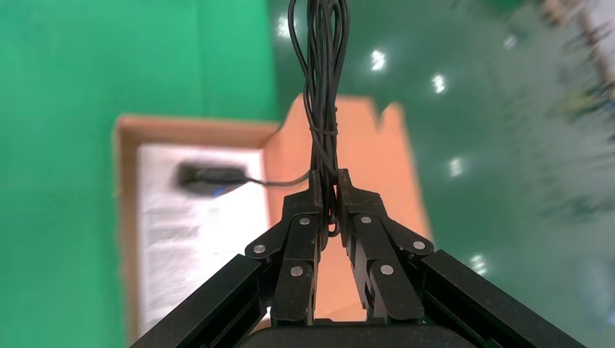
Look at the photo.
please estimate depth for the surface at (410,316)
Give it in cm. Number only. 7.3
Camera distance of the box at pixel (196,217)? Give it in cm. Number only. 34.8
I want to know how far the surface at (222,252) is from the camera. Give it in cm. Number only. 35.5
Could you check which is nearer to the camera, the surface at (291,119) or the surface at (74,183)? surface at (74,183)
